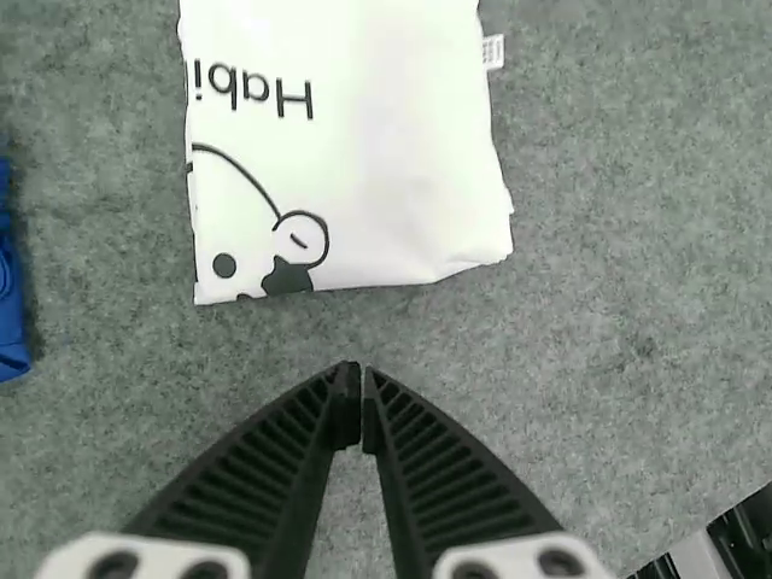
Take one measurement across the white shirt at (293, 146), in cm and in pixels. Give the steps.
Real size: about 13.9 cm
Endpoints: (186, 153), (491, 134)
Size in pixels = sqrt((491 - 186)^2 + (153 - 134)^2) = 306 px
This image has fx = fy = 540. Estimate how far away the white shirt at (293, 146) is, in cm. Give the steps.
Depth = focal length * real size / size in pixels = 540 * 13.9 / 306 = 24.5 cm
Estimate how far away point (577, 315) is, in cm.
29.3
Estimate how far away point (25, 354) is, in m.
0.218
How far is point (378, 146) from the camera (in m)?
0.258
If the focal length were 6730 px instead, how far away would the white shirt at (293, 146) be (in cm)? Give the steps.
Depth = focal length * real size / size in pixels = 6730 * 13.9 / 306 = 305.7 cm
